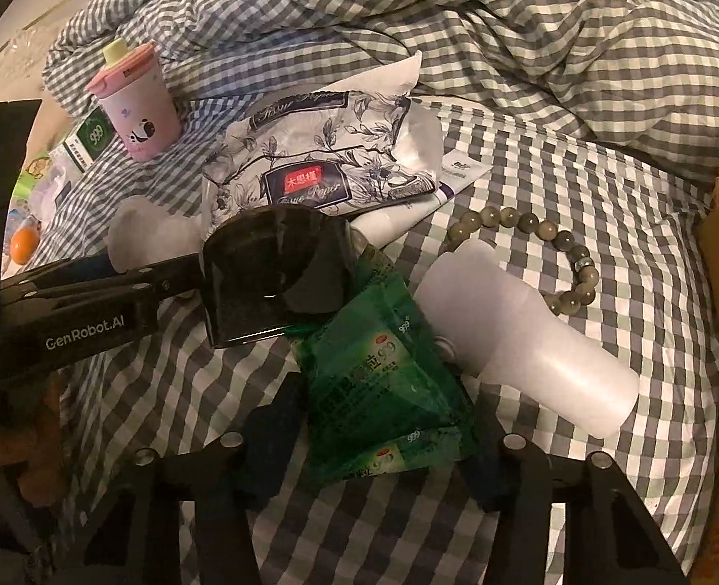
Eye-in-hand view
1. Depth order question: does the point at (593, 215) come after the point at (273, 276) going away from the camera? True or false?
True
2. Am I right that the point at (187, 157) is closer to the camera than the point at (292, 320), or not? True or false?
False
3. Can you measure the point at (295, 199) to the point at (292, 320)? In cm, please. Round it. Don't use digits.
Five centimetres
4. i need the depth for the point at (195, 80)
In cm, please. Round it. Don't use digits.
Twenty-eight centimetres
